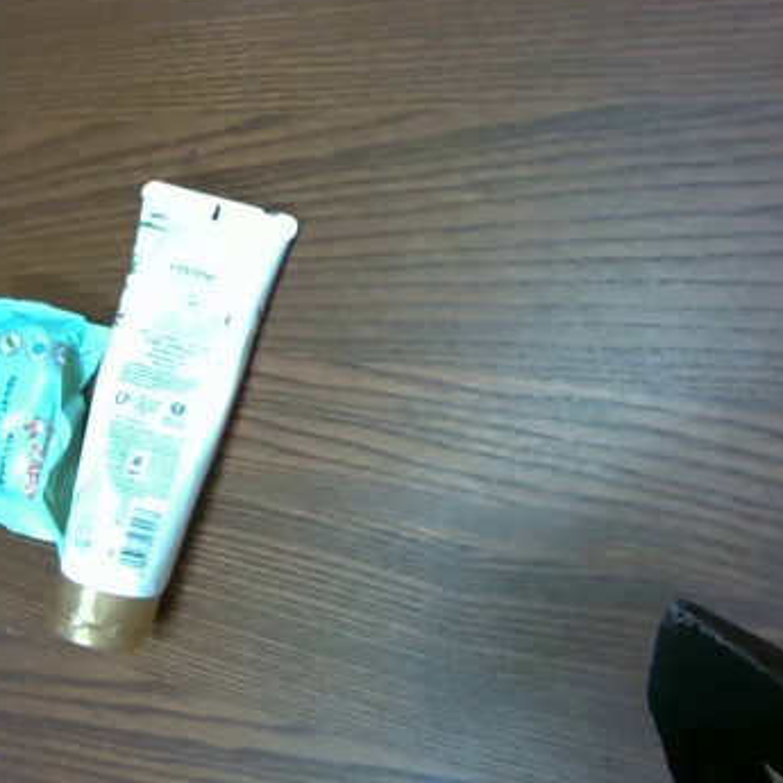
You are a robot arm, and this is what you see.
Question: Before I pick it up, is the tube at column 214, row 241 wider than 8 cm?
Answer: No.

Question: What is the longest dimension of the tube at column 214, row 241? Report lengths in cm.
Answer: 21.2 cm.

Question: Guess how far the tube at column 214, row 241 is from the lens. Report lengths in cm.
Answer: 34.8 cm.

